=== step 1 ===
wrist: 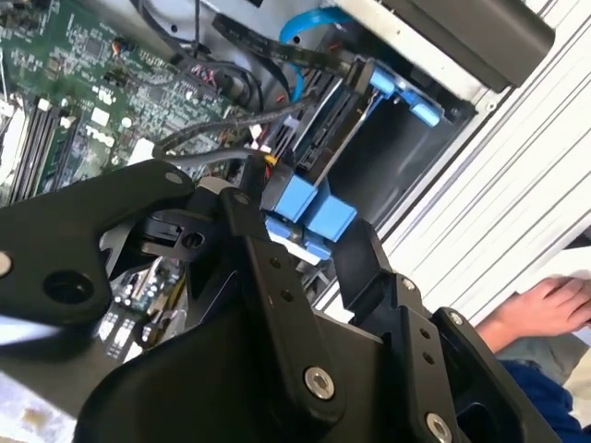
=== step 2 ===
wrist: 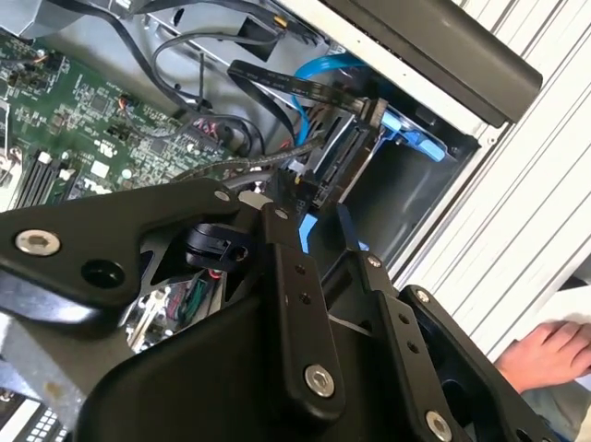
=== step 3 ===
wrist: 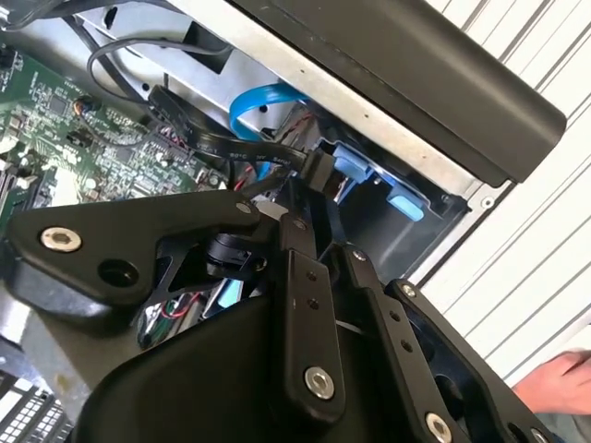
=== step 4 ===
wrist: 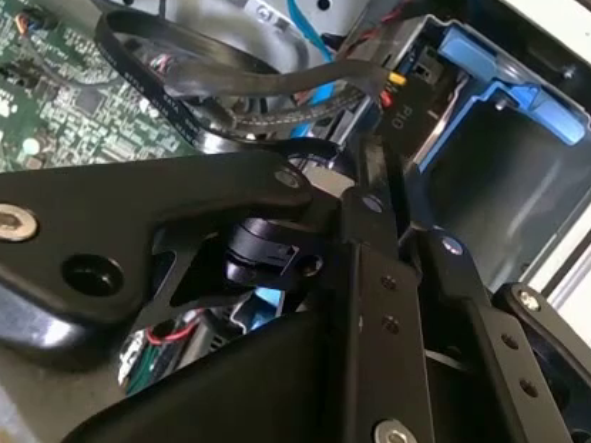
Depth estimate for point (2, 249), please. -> Somewhere near 0.071 m.
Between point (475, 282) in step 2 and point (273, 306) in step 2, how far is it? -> Around 0.405 m, point to point.
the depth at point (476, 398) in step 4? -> Close to 0.084 m.
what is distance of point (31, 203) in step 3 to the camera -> That's 0.318 m.
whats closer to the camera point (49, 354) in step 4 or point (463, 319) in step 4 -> Point (49, 354) in step 4 is nearer the lens.
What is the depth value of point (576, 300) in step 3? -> Roughly 0.357 m.
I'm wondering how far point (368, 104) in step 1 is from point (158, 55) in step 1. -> Close to 0.211 m.
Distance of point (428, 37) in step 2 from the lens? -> I'd estimate 0.179 m.
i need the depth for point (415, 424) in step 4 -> Its depth is about 0.070 m.
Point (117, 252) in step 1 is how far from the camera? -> Its depth is about 0.091 m.
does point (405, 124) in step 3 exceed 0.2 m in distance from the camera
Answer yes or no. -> no
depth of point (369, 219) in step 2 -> About 0.287 m from the camera.
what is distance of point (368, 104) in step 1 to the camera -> It's about 0.205 m away.
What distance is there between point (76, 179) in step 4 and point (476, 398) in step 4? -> I'd say 0.069 m.
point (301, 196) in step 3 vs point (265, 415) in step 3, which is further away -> The farther one is point (301, 196) in step 3.
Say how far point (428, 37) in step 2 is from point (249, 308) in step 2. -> Looks like 0.165 m.
